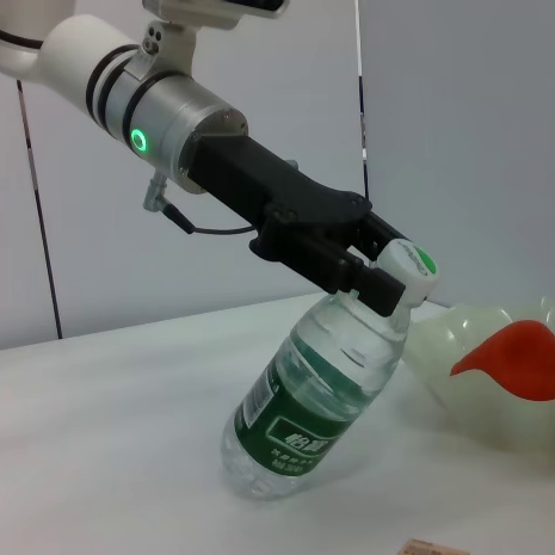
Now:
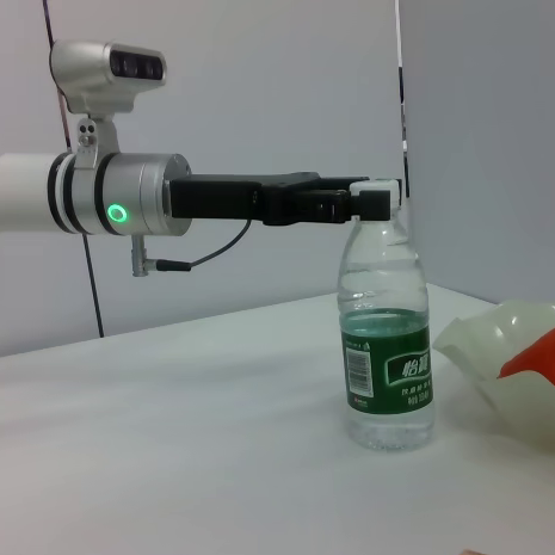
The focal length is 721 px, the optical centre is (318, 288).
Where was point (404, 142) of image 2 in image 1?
[363, 150]
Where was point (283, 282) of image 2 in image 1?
[243, 285]
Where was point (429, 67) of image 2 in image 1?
[387, 77]
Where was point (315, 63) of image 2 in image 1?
[276, 70]
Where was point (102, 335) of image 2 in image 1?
[61, 337]
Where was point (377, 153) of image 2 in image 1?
[337, 159]
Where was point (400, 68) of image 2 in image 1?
[360, 77]
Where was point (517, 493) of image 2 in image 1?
[463, 487]
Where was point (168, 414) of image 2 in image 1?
[126, 414]
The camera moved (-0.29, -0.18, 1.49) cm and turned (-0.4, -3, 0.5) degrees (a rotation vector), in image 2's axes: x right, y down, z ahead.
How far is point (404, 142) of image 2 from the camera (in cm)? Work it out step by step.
Same point in image 1: (363, 150)
Lens distortion: small
Corrected for the turn = (363, 150) rotated by (0.4, 3, -0.5) degrees = (400, 144)
Disparity in x = 400 − 404 = -4 px, too small to triangulate
Estimated depth ≈ 93.0 cm
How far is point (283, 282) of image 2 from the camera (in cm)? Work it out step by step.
Same point in image 1: (243, 285)
Lens distortion: small
Corrected for the turn = (243, 285) rotated by (0.4, 3, -0.5) degrees = (281, 280)
Disparity in x = 281 − 283 = -2 px, too small to triangulate
Estimated depth ≈ 91.7 cm
